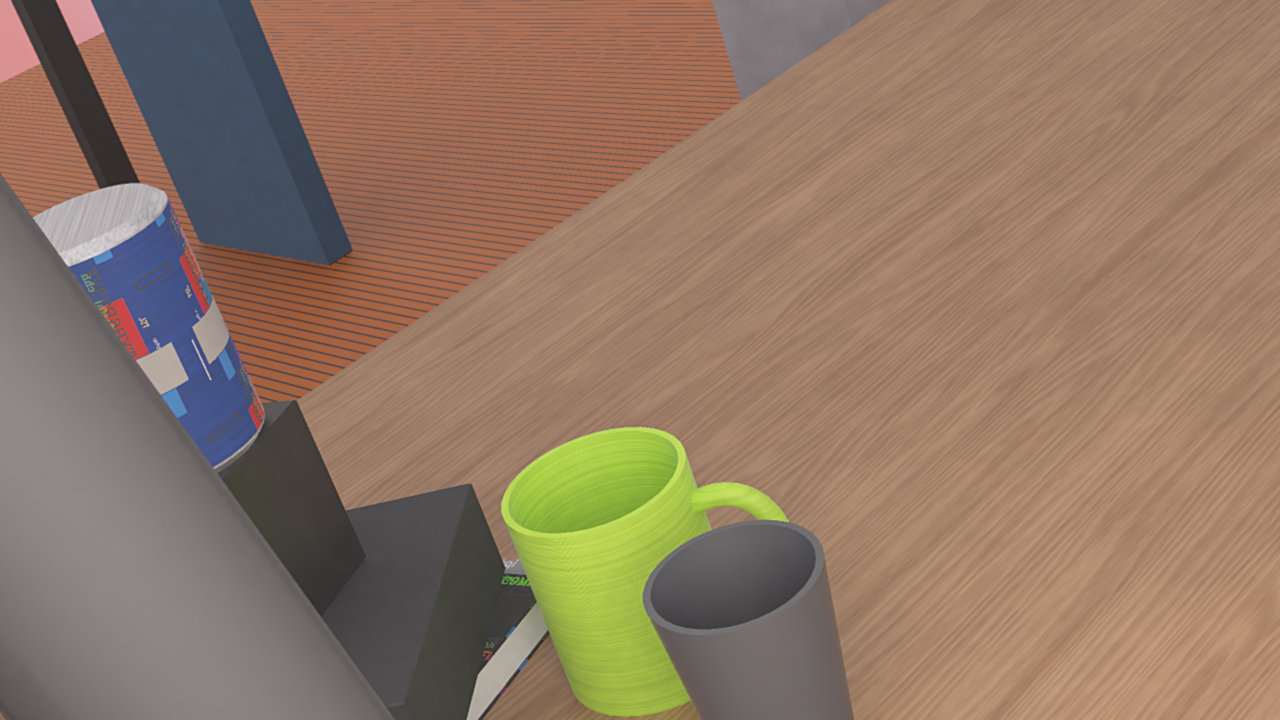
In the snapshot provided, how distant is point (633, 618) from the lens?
0.754 metres

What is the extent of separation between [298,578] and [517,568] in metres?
0.131

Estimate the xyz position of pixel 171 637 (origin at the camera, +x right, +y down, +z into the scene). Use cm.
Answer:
(-10.1, 6.0, 39.2)

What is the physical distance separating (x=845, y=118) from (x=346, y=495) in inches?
19.18

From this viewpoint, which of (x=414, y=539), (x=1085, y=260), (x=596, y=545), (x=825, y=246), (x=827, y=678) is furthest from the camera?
(x=825, y=246)

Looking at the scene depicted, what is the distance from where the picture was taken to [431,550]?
0.808 meters

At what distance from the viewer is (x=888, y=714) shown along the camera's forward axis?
0.730 m

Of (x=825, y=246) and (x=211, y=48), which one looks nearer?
(x=825, y=246)

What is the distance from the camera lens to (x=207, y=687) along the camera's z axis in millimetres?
399

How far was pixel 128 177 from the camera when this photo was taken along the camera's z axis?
3.699 m

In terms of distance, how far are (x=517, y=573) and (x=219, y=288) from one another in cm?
241.5

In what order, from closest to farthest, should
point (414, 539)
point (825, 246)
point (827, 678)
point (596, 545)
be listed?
point (827, 678) < point (596, 545) < point (414, 539) < point (825, 246)

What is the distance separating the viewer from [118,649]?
0.387 m

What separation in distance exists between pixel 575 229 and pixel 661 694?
1.843ft

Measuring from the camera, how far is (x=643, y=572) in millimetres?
746

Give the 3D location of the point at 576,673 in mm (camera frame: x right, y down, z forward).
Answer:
(-27, 134, 783)

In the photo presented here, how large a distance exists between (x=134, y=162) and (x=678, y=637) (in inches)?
142.77

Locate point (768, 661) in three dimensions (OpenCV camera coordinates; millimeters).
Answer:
(45, 105, 640)

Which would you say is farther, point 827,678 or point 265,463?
point 265,463

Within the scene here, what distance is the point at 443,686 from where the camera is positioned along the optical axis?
758 mm

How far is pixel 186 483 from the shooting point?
1.313ft

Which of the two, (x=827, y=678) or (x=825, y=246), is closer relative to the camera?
(x=827, y=678)

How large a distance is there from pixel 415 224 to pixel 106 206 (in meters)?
2.451
